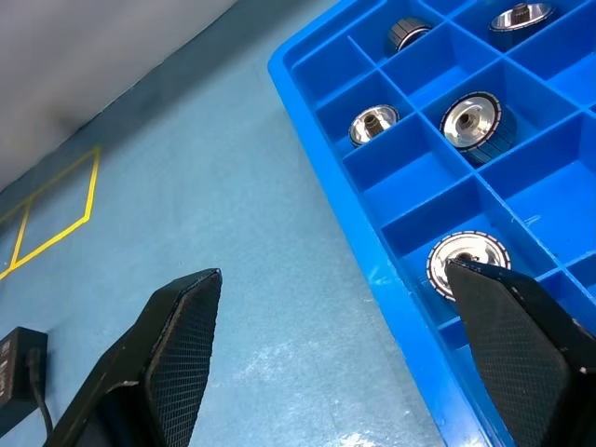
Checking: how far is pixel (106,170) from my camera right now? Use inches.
about 21.4 inches
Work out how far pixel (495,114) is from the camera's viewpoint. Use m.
about 0.195 metres
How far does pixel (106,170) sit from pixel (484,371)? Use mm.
about 577 millimetres
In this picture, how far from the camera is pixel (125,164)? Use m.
about 0.524 metres
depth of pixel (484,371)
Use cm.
about 8.6 centimetres
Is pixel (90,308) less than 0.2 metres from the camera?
no
